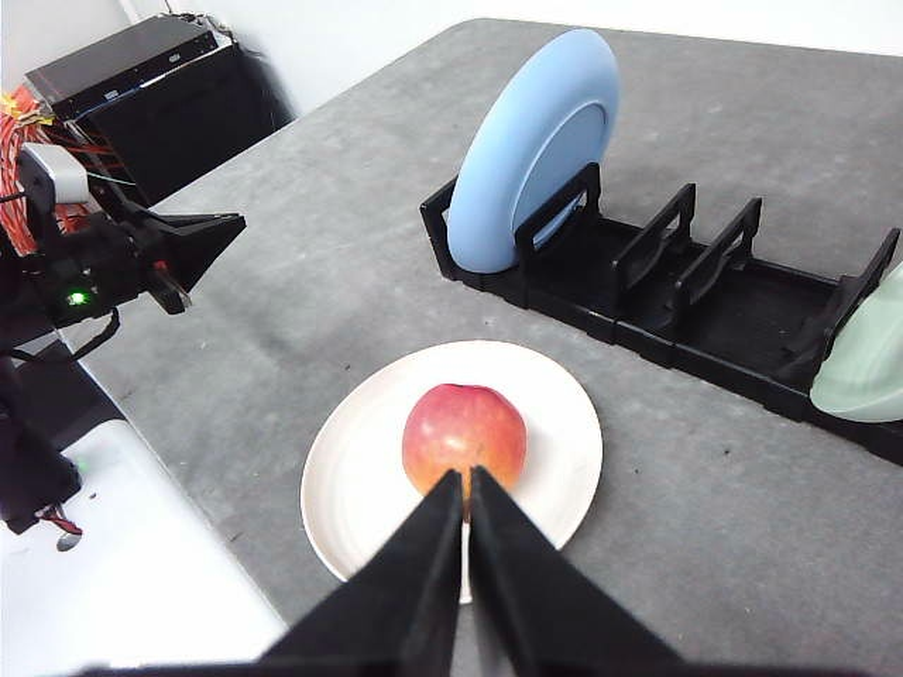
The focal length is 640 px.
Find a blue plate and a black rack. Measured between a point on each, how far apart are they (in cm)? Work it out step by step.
Blue plate: pixel (550, 123), depth ≈ 43.0 cm
Black rack: pixel (731, 318), depth ≈ 46.4 cm
Gap in the image plane ≈ 18.8 cm
Depth gap = 46.4 - 43.0 = 3.4 cm
Distance = √(gap in the image plane² + depth gap²) = √(18.8² + 3.4²) = 19.1 cm
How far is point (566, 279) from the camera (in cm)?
53.0
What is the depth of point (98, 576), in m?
0.451
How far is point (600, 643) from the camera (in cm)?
6.8
